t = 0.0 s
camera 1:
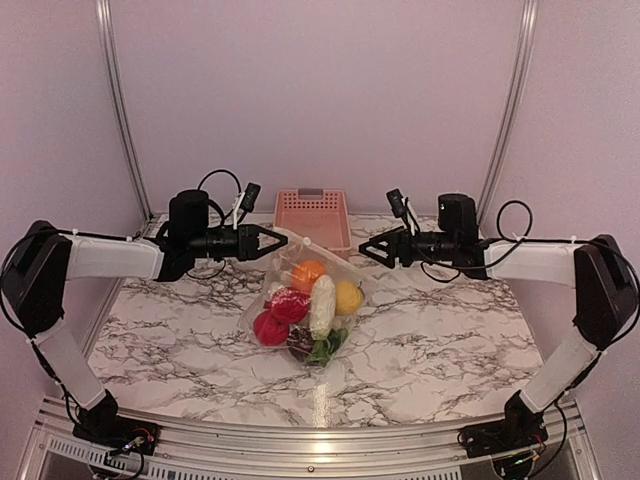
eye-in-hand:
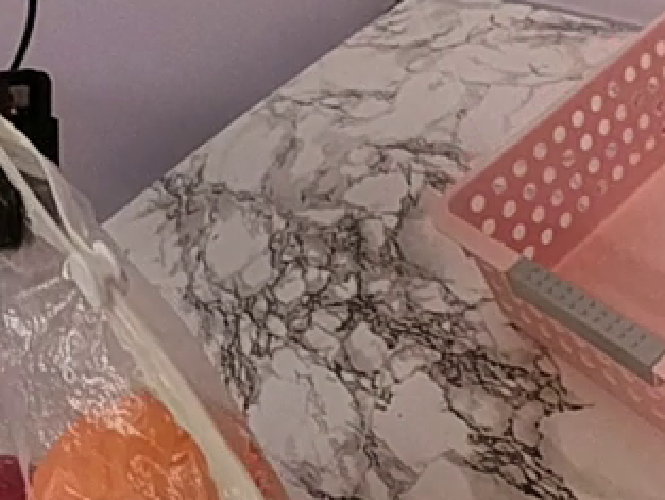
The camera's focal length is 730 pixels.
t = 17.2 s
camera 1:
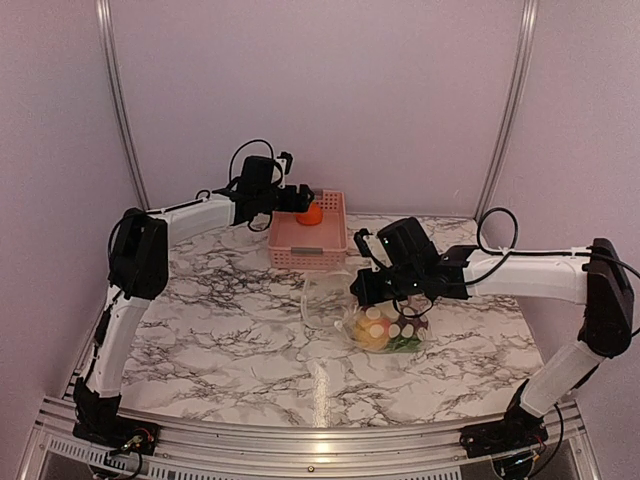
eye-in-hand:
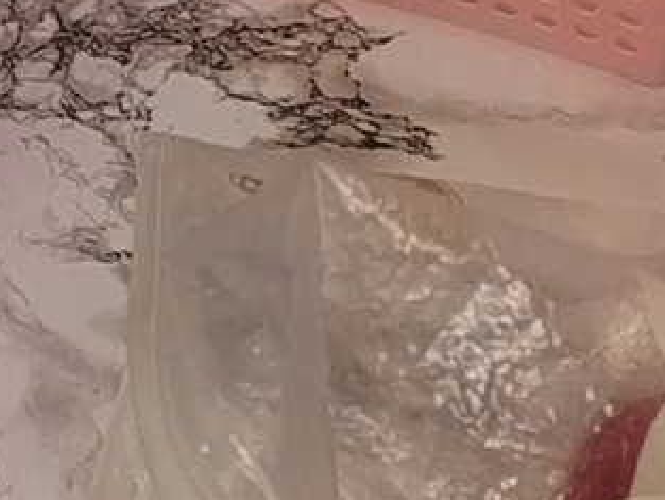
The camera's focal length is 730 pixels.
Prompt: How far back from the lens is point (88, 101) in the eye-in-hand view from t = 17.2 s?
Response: 313 mm

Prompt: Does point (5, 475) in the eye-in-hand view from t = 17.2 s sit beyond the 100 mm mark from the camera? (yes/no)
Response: Yes

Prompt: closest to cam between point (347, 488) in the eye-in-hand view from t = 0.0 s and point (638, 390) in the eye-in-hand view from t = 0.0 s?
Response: Point (638, 390) in the eye-in-hand view from t = 0.0 s

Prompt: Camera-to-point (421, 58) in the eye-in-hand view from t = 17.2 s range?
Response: 271 mm

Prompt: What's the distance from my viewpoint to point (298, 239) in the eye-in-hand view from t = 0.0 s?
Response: 532 mm

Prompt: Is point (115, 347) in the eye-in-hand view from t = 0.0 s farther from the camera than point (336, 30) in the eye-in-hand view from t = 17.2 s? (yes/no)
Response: No

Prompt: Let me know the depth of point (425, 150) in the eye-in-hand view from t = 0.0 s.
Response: 541 mm

